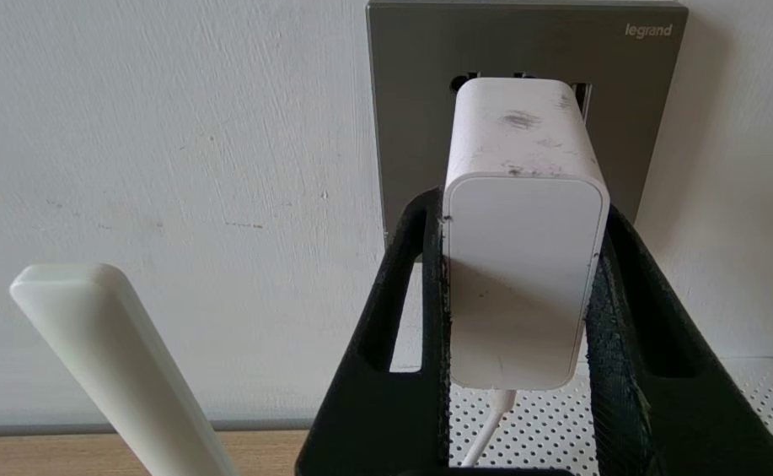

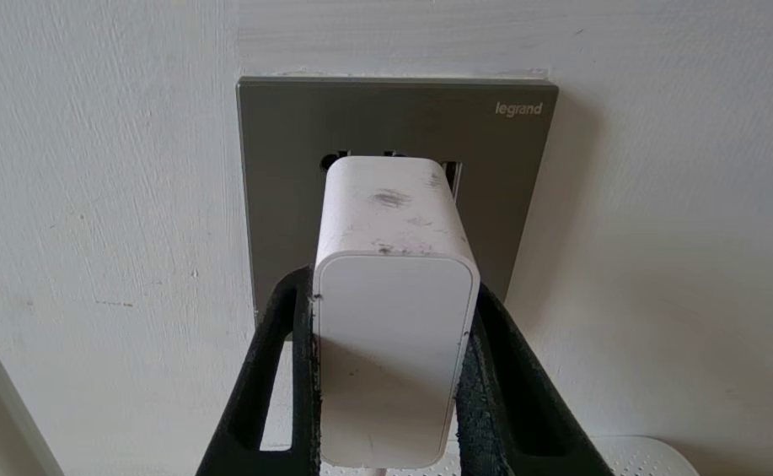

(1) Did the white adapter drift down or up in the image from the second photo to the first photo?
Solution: up
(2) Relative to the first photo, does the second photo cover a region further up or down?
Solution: up
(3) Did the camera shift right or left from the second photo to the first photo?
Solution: left
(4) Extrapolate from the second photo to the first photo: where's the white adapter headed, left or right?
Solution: right
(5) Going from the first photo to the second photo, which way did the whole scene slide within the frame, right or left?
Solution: left
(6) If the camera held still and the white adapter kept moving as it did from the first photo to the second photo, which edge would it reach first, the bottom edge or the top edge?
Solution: the bottom edge
